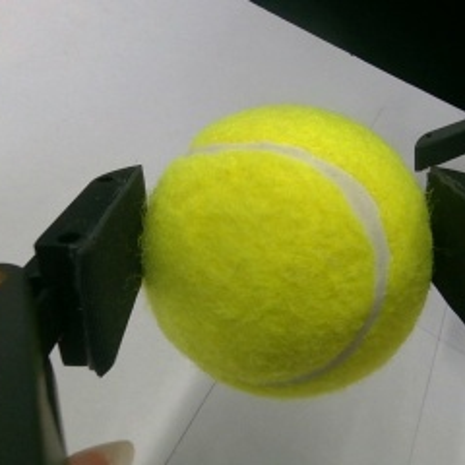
| breadth of the ball | 0.067 metres |
